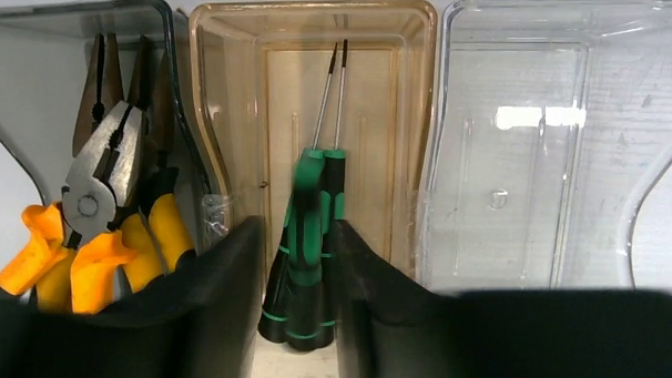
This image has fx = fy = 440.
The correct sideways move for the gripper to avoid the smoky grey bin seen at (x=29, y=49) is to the right.
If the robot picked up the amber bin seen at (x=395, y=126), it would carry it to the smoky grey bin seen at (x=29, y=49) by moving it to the left in the frame.
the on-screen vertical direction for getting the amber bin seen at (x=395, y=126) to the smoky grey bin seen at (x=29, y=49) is up
